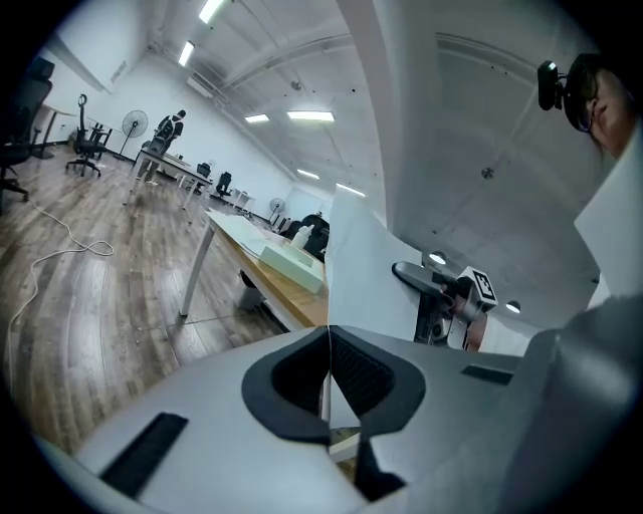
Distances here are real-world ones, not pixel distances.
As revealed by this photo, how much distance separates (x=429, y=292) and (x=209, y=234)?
93.1 cm

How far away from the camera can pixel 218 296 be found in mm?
1208

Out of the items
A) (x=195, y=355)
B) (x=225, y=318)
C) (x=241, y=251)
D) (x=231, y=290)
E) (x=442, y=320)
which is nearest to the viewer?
(x=442, y=320)

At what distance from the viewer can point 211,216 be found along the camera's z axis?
0.515 m

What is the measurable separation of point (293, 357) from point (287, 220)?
6.212m

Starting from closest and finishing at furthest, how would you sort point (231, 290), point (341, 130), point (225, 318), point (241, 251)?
point (241, 251) → point (225, 318) → point (231, 290) → point (341, 130)

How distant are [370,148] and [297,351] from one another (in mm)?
4476

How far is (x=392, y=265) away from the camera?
201mm

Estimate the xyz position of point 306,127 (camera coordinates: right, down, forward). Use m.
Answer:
(-0.418, -3.496, 3.471)

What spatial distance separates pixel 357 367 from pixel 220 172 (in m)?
5.982

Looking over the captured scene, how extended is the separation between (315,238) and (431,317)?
4.458ft

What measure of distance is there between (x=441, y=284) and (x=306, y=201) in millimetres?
6227

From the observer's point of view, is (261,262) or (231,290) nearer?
(261,262)

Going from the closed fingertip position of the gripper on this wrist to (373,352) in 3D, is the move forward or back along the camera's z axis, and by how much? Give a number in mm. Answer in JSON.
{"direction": "back", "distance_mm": 42}

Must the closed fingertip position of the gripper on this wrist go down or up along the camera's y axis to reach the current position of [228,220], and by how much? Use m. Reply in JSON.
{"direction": "up", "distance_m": 0.205}

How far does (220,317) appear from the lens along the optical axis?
1.020 metres

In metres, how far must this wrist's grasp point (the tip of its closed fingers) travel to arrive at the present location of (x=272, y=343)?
0.049

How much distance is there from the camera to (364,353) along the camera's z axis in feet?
0.228

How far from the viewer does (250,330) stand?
43.26 inches

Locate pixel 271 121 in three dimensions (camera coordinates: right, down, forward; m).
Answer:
(-1.503, -3.968, 3.563)

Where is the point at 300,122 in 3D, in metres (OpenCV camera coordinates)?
(-0.571, -3.555, 3.325)

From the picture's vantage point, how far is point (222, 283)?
55.42 inches

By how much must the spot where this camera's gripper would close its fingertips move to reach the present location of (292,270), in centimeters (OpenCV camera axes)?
(-11.0, 0.4, 41.3)

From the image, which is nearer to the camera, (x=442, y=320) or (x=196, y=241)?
(x=442, y=320)

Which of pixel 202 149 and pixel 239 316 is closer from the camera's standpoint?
pixel 239 316

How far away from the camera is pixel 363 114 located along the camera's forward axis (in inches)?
95.42

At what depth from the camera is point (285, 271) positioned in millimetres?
522
